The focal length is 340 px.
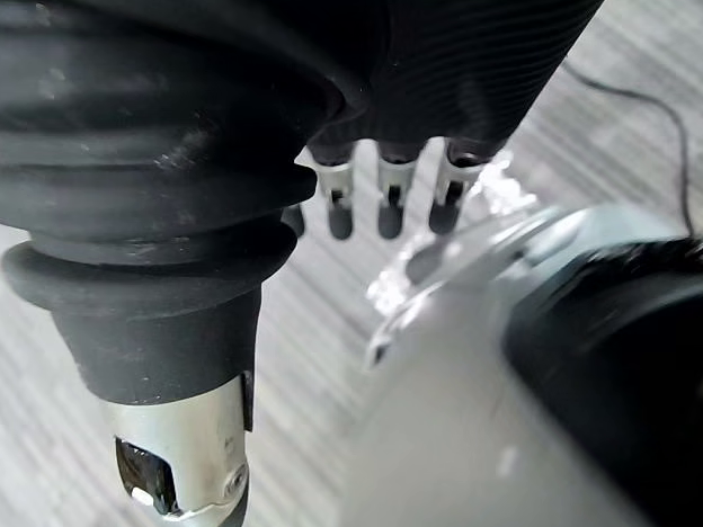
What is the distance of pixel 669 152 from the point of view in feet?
1.66

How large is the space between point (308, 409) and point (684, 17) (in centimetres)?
85.6

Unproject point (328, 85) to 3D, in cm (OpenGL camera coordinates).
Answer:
(-0.4, 3.2, -6.2)

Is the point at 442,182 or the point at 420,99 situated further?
the point at 442,182

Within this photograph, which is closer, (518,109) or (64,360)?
(518,109)

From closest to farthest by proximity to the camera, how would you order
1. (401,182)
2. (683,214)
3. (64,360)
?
1. (401,182)
2. (683,214)
3. (64,360)

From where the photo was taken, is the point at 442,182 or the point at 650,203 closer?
the point at 442,182

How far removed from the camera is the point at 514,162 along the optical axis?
544 mm

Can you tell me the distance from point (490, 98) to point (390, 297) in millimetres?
511

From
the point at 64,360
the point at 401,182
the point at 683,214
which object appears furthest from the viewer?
the point at 64,360

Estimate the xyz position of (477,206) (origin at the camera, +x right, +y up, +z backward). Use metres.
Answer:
(0.201, 0.091, -0.556)

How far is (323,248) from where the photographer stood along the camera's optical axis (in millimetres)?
605

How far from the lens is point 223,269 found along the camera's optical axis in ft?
0.20

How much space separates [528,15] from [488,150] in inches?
2.28

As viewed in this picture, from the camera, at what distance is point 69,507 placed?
2.621 feet

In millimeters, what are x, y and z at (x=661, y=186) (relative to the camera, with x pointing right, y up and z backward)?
(453, 112, -510)

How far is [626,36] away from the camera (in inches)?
20.06

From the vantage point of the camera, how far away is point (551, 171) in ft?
1.76

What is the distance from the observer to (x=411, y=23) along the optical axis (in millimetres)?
63

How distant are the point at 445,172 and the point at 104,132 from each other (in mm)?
132

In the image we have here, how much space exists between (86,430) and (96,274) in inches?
39.22

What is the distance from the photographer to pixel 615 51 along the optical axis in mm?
513

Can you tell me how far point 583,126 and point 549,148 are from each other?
54 millimetres
